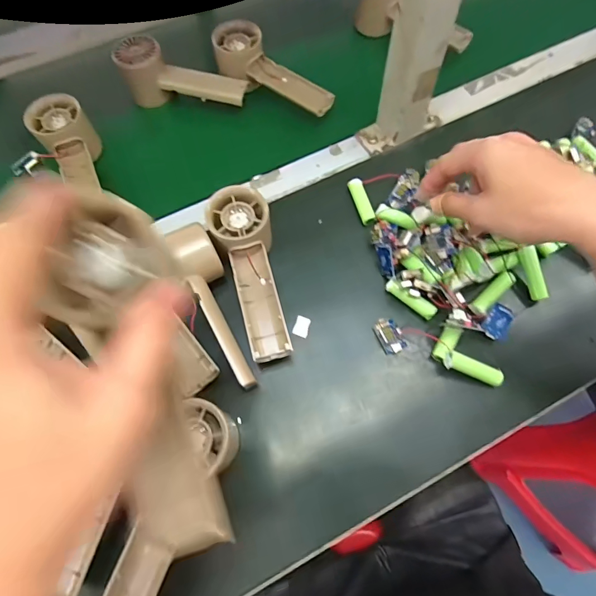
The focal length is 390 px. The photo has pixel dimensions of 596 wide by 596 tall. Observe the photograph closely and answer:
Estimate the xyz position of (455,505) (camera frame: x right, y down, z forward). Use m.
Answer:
(0.193, 0.255, 0.474)

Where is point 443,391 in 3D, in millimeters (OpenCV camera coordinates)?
(130, 83, 343)

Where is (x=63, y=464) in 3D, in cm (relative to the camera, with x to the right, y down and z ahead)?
(-7.0, 5.0, 11.6)

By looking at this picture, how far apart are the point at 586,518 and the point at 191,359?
1.178 meters

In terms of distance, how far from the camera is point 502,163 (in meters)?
0.259

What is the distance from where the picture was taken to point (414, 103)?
39.7 cm

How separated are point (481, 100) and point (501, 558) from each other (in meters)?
0.531

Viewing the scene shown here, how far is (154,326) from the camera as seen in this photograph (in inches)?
6.16

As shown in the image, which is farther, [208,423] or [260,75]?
[260,75]

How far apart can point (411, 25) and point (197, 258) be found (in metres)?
0.270

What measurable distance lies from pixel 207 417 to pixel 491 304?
0.865ft

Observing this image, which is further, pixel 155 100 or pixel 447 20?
pixel 155 100

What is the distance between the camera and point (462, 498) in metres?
0.477

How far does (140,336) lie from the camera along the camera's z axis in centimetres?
15.0

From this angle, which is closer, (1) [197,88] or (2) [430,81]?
(2) [430,81]

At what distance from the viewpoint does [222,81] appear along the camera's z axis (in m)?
0.452

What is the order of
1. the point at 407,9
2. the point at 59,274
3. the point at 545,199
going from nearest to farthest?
the point at 59,274 < the point at 545,199 < the point at 407,9

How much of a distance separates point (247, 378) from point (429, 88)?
13.18 inches

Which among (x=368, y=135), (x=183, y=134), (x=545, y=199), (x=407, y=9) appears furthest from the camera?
(x=183, y=134)

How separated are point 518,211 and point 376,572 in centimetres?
42.0

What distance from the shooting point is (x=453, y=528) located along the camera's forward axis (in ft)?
1.518

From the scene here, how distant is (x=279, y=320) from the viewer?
1.102 ft

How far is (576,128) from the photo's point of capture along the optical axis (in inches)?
17.33
